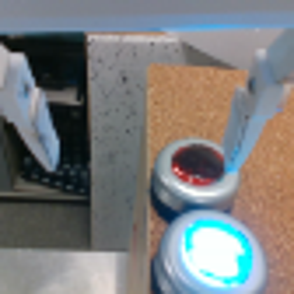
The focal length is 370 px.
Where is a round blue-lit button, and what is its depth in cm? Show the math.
Location: (204, 250)
Edge pixels: (159, 252), (260, 252)
Span in the image = 260 − 159 = 101 px
Physical span ≈ 6.1 cm
Distance = focal length × physical span / span in the image = 370 × 6.1 / 101 = 22.3 cm
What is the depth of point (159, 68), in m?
0.448
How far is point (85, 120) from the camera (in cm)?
189.5
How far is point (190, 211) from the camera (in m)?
0.247
